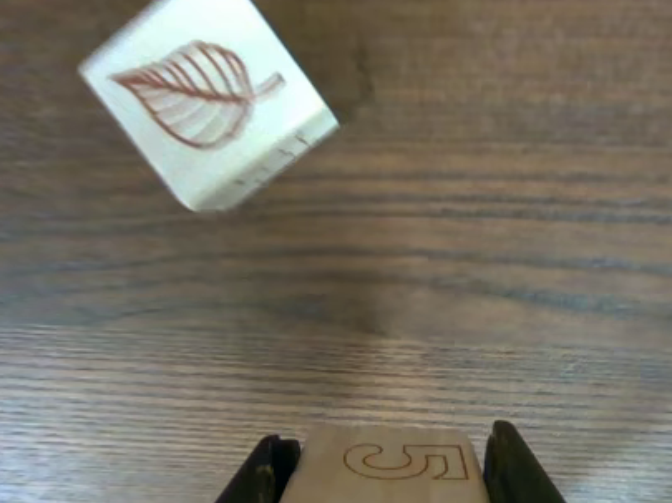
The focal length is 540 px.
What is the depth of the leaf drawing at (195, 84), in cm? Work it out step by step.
Actual size ≈ 1.7 cm
Edges: (158, 123), (229, 49)
Size in pixels = √((229 − 158)² + (123 − 49)²) = 103 px
Distance from the camera = focal length × actual size / size in pixels = 540 × 1.7 / 103 = 8.9 cm
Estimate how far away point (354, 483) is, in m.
0.079
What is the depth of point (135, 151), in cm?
12.3
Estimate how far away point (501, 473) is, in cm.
7.7
